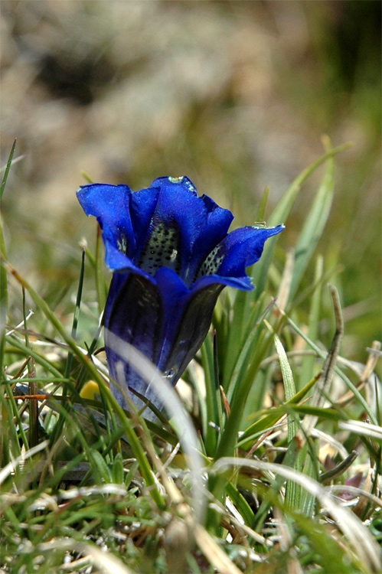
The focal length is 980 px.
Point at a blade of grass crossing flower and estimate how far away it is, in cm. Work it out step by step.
Pixel: (102, 384)
Endpoints: (8, 265), (162, 506)
Size in pixels = sqrt((162 - 8)^2 + (506 - 265)^2) = 286 px
Real size ≈ 5.6 cm
Distance = focal length * real size / size in pixels = 980 * 5.6 / 286 = 19.2 cm
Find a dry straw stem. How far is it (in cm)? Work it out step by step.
Pixel: (326, 370)
Endpoints: (303, 442), (337, 291)
Size in pixels = sqrt((337 - 303)^2 + (442 - 291)^2) = 155 px
Real size ≈ 3.2 cm
Distance = focal length * real size / size in pixels = 980 * 3.2 / 155 = 20.2 cm
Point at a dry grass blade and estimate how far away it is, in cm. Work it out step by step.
Pixel: (172, 411)
Endpoints: (109, 331), (201, 521)
Size in pixels = sqrt((201 - 109)^2 + (521 - 331)^2) = 211 px
Real size ≈ 4.0 cm
Distance = focal length * real size / size in pixels = 980 * 4.0 / 211 = 18.6 cm
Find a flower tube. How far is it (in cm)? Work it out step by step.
Pixel: (167, 271)
Endpoints: (146, 415), (181, 177)
Size in pixels = sqrt((181 - 146)^2 + (415 - 177)^2) = 241 px
Real size ≈ 5.1 cm
Distance = focal length * real size / size in pixels = 980 * 5.1 / 241 = 20.7 cm
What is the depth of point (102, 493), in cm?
19.7
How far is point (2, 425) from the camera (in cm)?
19.7
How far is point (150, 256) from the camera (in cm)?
22.7
